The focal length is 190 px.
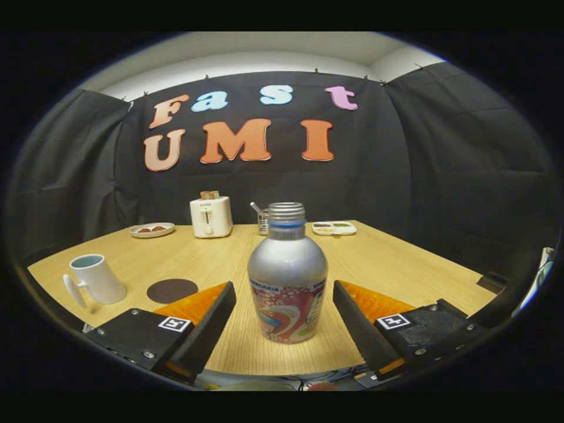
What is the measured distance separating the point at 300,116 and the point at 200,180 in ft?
2.292

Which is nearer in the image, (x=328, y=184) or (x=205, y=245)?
(x=205, y=245)

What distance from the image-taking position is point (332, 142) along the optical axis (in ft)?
3.071

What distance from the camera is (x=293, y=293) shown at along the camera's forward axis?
5.60 inches

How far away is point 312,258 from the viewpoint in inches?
5.82

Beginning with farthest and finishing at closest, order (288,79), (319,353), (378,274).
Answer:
(288,79) → (378,274) → (319,353)

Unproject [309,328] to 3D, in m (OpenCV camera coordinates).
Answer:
(0.031, 0.143, 0.163)

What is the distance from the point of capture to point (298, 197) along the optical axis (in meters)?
0.970

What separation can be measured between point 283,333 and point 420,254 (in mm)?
456

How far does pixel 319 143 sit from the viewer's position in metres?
0.937

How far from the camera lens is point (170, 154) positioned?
3.152 feet

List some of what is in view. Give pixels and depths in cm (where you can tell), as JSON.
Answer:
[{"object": "dark round flat coaster", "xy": [172, 290], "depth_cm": 28.0}, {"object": "white toaster", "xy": [211, 216], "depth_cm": 67.4}, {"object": "shallow tray", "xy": [333, 228], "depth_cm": 71.7}, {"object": "ribbed screw cap", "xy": [286, 212], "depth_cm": 15.0}, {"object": "handle", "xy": [76, 291]}, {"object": "small plate", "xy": [151, 230]}]

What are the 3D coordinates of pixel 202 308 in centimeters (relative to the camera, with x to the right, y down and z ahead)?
(-5.0, 7.0, 9.6)

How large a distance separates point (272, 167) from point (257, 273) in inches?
34.29

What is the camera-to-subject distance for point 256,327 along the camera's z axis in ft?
0.667

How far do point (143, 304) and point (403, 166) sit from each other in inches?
50.49

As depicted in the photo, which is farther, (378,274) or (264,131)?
(264,131)

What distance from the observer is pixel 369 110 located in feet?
2.985
